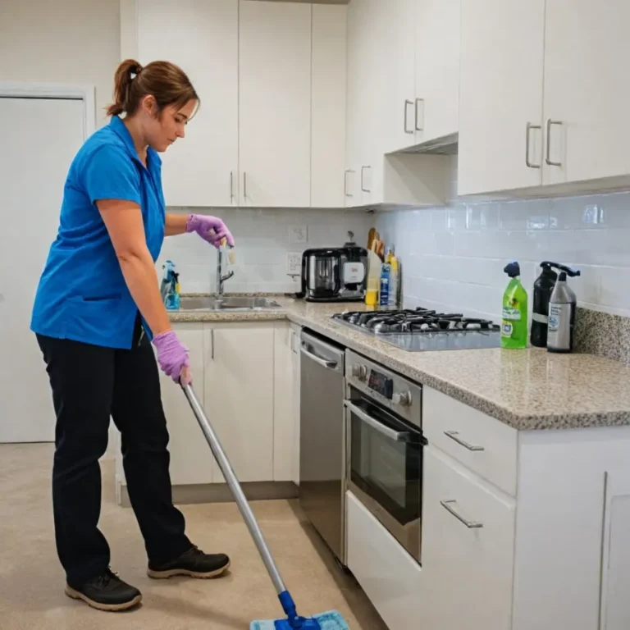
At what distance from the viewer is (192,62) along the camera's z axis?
11.7 ft

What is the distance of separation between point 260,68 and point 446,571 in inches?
102

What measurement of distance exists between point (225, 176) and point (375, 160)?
796 mm

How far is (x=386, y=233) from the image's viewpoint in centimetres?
389

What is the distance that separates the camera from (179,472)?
11.0ft

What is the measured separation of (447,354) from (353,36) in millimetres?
2005

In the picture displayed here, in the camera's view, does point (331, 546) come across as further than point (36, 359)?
No

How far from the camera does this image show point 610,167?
1.58m

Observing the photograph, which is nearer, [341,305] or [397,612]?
[397,612]

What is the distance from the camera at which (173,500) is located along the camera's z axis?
11.2ft

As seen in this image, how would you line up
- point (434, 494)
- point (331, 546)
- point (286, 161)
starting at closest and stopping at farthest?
point (434, 494)
point (331, 546)
point (286, 161)

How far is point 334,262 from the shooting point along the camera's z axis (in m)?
3.78

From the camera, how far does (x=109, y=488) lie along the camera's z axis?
142 inches

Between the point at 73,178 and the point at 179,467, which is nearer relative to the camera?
the point at 73,178

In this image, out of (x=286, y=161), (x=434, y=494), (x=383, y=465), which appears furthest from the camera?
(x=286, y=161)

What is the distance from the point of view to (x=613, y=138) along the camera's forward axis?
157 centimetres

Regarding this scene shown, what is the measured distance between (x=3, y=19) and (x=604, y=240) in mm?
3311

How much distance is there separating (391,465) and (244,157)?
2000 mm

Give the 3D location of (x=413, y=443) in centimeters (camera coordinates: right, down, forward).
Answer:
(24, 31, 193)

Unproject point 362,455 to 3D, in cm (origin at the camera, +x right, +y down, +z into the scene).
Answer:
(14, 41, 235)

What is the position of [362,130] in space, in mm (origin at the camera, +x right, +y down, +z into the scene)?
(204, -783, 3418)

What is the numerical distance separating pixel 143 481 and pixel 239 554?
1.61 ft

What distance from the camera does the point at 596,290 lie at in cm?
213
